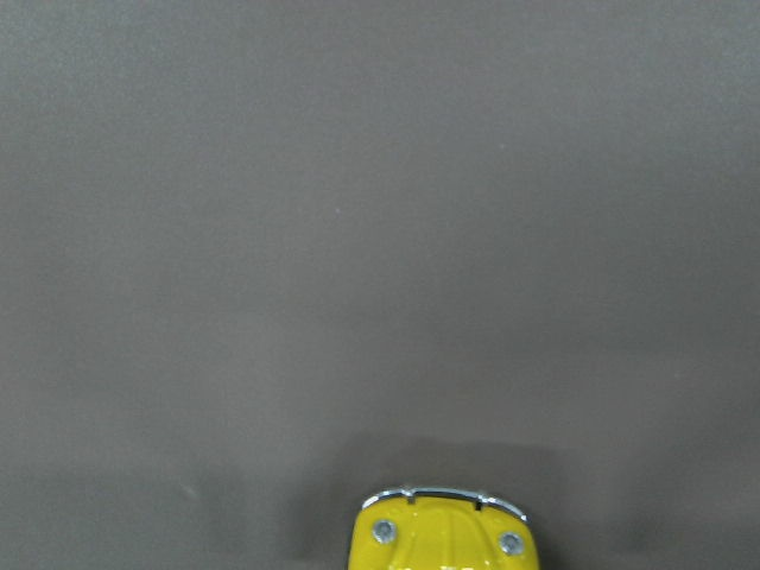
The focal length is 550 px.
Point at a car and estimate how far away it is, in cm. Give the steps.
Position in the image: (442, 538)
Edge pixels: (353, 528), (530, 528)
Span in the image = 530 - 353 = 177 px
True span ≈ 4.8 cm
Distance from the camera = focal length * true span / span in the image = 550 * 4.8 / 177 = 14.9 cm
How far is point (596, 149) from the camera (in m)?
0.156
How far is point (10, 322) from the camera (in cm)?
15.5
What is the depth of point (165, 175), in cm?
15.3
